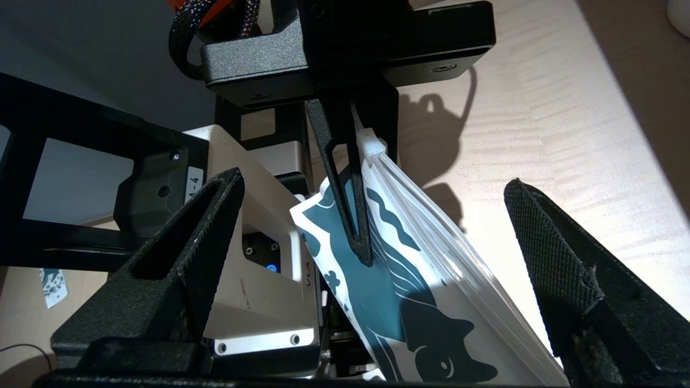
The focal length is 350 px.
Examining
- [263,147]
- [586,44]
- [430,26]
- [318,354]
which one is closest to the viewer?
[430,26]

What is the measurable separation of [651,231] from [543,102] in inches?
5.62

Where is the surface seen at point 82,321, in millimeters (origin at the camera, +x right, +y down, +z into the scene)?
(-48, 23, 62)

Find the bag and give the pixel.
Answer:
[426,281]

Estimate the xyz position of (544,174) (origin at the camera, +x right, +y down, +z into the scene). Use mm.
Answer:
(176, -16, 308)

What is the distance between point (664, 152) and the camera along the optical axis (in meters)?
0.287

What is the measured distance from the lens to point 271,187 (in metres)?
0.365

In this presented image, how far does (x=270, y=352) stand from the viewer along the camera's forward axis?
415mm

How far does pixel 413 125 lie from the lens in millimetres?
369

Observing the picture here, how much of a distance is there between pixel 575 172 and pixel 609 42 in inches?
5.67

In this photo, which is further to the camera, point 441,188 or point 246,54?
point 441,188

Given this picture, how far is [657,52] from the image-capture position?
12.57 inches

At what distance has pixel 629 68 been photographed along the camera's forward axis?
321 mm

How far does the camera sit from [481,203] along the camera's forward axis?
1.032 feet

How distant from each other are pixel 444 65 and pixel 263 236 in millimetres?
374

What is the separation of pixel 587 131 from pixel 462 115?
11.0 centimetres

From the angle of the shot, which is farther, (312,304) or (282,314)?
(312,304)

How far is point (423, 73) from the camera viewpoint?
0.560 feet
